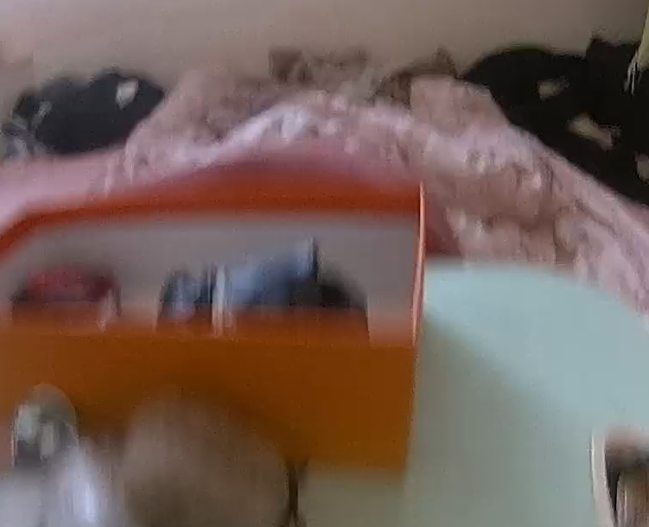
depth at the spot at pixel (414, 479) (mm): 192
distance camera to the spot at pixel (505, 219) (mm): 679
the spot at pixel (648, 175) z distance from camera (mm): 960
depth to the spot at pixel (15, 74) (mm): 1437
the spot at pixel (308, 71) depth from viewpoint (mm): 1290
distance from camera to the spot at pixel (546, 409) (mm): 220
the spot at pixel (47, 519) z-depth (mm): 139
